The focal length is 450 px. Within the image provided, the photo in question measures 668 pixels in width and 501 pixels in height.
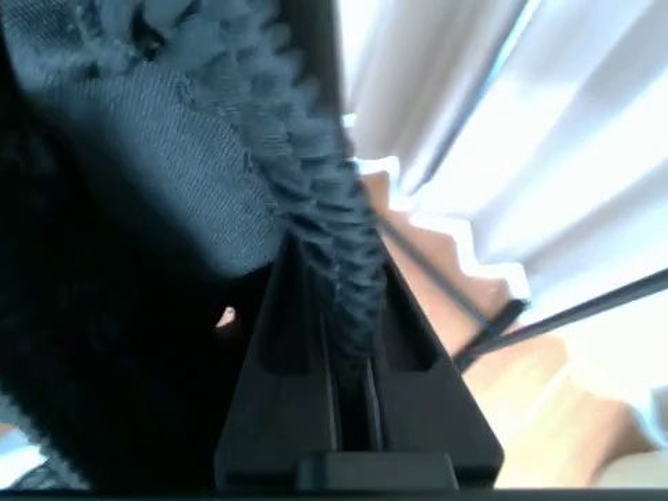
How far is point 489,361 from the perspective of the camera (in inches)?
46.37

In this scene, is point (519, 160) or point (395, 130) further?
point (395, 130)

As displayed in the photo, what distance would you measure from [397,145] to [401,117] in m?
0.115

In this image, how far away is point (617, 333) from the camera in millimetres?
1084

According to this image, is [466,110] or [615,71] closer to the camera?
[615,71]

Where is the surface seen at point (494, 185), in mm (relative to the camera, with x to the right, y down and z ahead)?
(365, -149, 1073)

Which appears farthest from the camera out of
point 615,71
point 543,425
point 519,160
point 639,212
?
point 543,425

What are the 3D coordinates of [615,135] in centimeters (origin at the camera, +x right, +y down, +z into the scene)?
(42.7, -17.5, 72.6)

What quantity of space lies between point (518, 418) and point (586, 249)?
17.63 inches

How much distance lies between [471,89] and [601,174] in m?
0.270

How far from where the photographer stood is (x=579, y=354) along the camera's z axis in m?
1.203

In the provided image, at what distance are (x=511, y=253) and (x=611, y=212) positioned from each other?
0.310 m

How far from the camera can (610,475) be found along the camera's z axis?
3.453ft

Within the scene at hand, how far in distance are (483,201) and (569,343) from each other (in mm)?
437

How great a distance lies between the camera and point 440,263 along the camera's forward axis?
1265 millimetres

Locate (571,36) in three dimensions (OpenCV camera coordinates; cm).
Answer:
(34.4, -31.2, 68.9)

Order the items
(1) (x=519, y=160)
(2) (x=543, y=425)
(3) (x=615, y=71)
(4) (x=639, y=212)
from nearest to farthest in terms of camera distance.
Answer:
(3) (x=615, y=71) → (4) (x=639, y=212) → (1) (x=519, y=160) → (2) (x=543, y=425)

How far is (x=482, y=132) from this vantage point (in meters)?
0.911

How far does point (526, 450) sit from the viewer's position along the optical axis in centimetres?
110.9

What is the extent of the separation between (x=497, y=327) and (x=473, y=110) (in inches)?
22.69

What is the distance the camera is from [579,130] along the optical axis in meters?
0.757

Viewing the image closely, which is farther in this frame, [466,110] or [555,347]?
[555,347]

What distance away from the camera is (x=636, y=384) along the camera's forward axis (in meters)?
1.147
